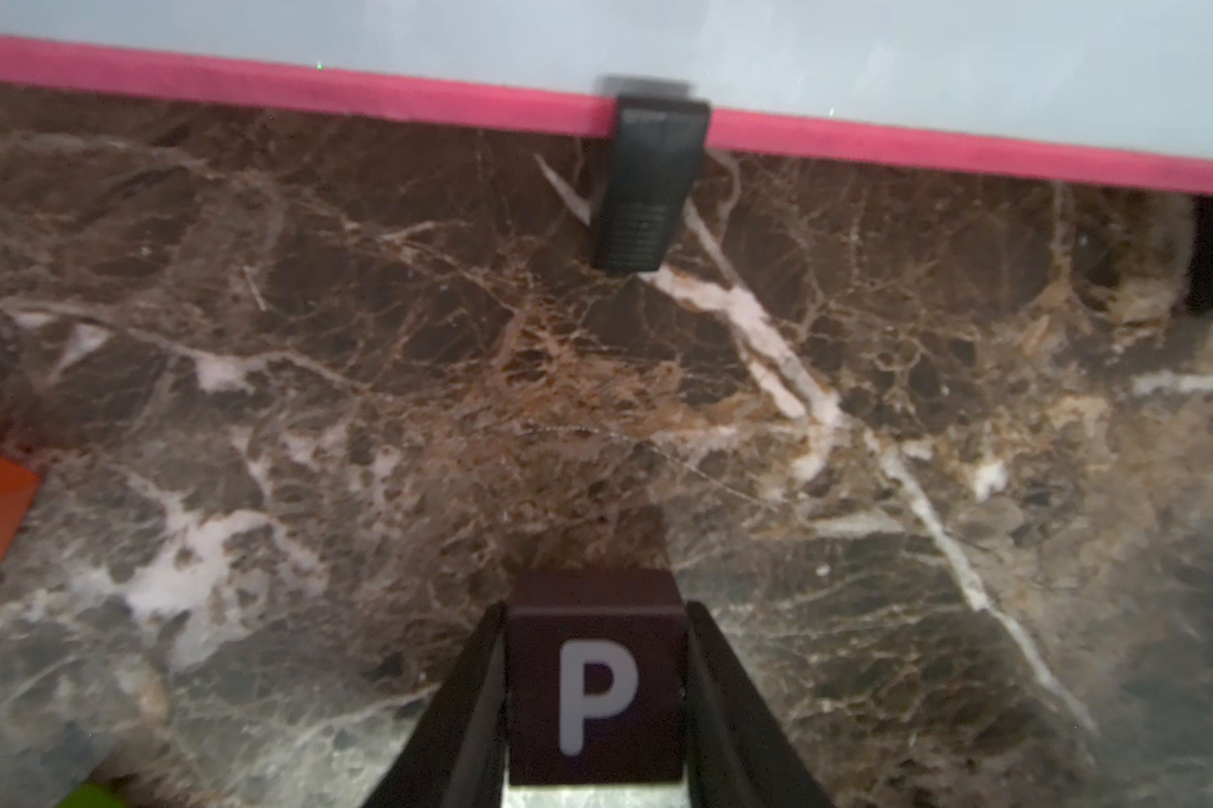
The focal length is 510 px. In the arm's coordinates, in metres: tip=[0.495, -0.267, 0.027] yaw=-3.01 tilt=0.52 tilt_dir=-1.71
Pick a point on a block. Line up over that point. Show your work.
Block: pixel (593, 625)
Spot straight below the gripper: (593, 631)
Offset right in the picture ≈ -0.002 m
Offset up in the picture ≈ 0.006 m
Picture right, in the arm's axes = (cos(yaw), sin(yaw)) = (cos(-3.01), sin(-3.01)) = (-0.991, -0.131)
Picture up, in the arm's axes = (-sin(yaw), cos(yaw)) = (0.131, -0.991)
Move = offset right × picture right + offset up × picture up = -0.002 × (-0.991, -0.131) + 0.006 × (0.131, -0.991) = (0.003, -0.006) m
Goal = tip + move = (0.495, -0.267) + (0.003, -0.006) = (0.498, -0.273) m
Length of the move = √(0.003² + (-0.006)²) = 0.007 m
Lined up already (within 0.02 m)? 0.007 < 0.02, so yes
